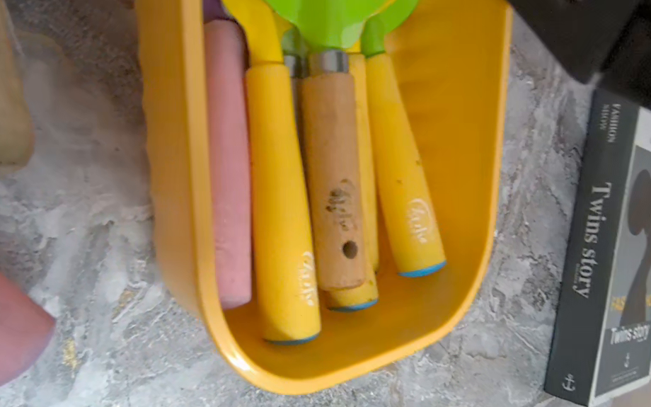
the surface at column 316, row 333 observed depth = 18.5 cm
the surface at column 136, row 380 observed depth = 18.7 cm
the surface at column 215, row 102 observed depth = 17.4 cm
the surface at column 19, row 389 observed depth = 15.8 cm
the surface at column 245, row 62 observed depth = 18.2 cm
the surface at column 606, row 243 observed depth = 43.5 cm
